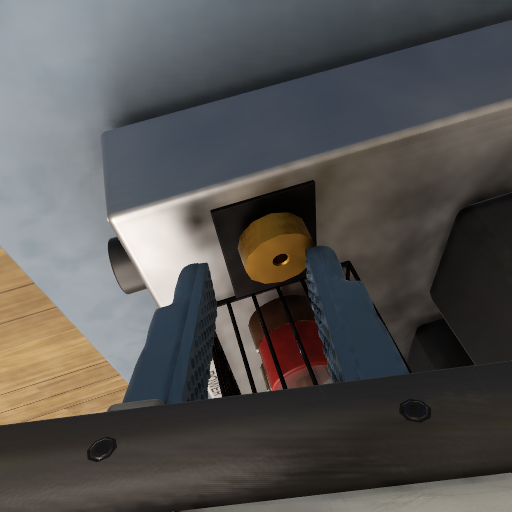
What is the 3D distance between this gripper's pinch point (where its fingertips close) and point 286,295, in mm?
52

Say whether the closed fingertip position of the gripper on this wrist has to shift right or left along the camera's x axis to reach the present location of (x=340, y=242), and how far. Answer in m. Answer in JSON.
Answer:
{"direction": "right", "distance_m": 0.036}

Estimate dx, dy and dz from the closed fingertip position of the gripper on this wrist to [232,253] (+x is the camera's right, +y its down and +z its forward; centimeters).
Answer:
(-1.1, -0.9, 1.0)

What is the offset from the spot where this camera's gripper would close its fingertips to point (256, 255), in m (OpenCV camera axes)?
(-0.001, -0.009, -0.010)

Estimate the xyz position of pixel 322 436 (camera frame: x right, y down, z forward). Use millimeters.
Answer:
(10, 28, 65)

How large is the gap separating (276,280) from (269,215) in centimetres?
2.8

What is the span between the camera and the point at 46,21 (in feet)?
0.505

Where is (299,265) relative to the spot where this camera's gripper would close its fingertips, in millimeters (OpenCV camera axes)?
(15, -5, 2)

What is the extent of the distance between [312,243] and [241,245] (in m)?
0.026

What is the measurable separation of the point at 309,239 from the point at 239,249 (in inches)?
1.06

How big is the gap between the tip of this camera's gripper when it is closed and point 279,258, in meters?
0.011

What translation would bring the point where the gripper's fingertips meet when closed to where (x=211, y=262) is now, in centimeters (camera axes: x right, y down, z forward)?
(-2.0, -0.6, 1.4)

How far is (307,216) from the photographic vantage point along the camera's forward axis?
170 mm

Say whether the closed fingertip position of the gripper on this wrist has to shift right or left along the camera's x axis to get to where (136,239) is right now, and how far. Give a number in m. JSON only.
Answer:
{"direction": "left", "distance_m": 0.045}

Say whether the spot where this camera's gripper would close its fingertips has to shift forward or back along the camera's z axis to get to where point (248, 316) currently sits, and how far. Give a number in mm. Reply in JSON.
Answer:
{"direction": "forward", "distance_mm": 53}

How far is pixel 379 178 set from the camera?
0.168 meters

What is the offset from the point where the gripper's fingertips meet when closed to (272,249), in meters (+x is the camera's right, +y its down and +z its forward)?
(0.004, -0.011, -0.010)

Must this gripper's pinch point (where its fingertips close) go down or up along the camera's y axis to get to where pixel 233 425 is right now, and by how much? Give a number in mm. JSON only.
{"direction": "down", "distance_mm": 19}

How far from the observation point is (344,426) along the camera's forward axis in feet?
0.218

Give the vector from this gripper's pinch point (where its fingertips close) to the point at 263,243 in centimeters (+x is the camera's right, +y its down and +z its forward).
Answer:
(0.1, -1.3, -1.4)
